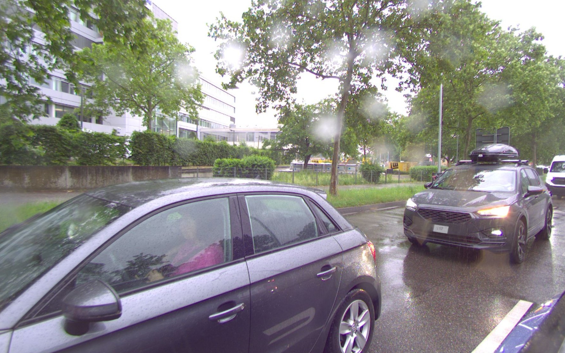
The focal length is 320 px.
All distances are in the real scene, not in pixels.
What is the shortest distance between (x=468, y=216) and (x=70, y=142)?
16.6 metres

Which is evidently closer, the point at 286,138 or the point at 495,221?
the point at 495,221

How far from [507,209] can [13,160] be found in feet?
57.5

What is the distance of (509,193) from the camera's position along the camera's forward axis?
5.55m

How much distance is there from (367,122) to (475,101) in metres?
13.0

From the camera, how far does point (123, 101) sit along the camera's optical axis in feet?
105

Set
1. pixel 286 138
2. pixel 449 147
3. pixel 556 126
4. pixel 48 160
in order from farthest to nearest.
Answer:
pixel 449 147 > pixel 556 126 > pixel 286 138 > pixel 48 160

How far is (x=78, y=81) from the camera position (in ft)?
26.5

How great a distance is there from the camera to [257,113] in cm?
1446

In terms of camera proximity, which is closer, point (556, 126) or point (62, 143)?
point (62, 143)

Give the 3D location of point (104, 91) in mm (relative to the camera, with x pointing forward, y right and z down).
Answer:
(28607, -16413, -7551)

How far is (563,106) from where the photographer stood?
3498 cm

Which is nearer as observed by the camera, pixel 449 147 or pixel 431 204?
pixel 431 204

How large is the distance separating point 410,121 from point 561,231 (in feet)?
69.3

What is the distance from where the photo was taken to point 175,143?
20.1 m

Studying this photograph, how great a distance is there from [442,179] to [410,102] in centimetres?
1943

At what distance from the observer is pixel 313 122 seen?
34.6m

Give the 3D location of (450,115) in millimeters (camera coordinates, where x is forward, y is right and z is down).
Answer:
(22726, 11906, -4174)

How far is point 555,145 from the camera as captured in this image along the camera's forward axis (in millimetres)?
44793

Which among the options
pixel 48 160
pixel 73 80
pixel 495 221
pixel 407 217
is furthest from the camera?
pixel 48 160

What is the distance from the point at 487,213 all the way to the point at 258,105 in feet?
34.2

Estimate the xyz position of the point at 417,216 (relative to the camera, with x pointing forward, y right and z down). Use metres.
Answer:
(5.82, 2.45, 0.70)

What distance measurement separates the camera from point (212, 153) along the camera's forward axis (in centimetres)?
2569
